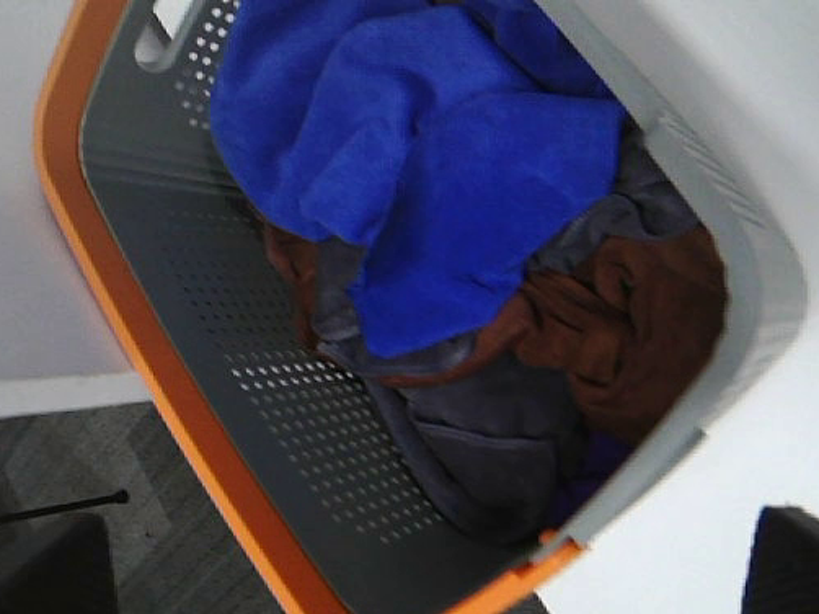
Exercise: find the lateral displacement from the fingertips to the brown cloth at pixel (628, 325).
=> right: 4.3 inches
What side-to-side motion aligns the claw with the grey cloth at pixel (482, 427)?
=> right: 1.3 inches
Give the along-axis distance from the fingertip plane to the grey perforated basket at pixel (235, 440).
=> 10.9 inches
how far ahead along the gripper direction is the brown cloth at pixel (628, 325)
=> 11.8 inches
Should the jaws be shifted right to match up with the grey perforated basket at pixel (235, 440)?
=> no
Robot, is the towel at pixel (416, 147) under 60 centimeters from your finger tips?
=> yes
